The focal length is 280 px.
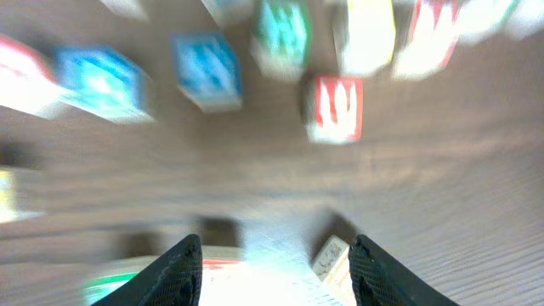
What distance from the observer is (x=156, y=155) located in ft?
0.630

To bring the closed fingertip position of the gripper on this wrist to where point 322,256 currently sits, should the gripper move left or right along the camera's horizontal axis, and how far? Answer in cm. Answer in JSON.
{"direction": "right", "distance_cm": 3.7}

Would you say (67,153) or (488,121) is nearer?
(67,153)

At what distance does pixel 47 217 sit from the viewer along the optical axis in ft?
0.591

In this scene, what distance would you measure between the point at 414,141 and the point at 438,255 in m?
0.092

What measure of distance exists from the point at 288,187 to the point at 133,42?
0.151 m

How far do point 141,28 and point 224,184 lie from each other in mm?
127

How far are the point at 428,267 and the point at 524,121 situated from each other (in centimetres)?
15.0

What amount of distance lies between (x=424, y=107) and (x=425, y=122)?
0.041 ft

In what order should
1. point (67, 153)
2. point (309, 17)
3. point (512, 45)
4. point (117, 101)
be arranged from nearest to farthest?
point (117, 101) → point (67, 153) → point (309, 17) → point (512, 45)

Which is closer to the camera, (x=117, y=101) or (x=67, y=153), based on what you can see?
(x=117, y=101)

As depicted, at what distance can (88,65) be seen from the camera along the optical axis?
161mm

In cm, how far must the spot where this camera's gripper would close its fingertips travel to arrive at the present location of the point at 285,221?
10.8

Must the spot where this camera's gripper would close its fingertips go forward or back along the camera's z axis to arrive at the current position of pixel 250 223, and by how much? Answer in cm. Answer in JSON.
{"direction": "forward", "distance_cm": 10.3}

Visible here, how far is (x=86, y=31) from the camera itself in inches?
7.51

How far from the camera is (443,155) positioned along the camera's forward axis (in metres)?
0.222

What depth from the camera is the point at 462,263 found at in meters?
0.218

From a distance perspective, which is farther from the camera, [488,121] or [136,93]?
[488,121]

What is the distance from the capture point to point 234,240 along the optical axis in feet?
0.642

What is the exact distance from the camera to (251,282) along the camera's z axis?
0.641 ft

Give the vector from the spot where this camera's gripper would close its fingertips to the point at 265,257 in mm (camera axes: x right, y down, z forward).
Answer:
(-5, 41, 103)

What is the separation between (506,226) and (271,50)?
0.236 m

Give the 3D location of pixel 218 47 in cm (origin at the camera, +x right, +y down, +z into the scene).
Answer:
(-3.4, -6.6, 17.1)

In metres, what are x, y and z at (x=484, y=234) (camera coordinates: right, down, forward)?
(0.172, 0.066, 0.223)

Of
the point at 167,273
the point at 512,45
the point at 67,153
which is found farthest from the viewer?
the point at 512,45

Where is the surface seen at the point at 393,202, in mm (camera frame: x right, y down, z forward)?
(93, 38, 214)

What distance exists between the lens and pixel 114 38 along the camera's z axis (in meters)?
0.193
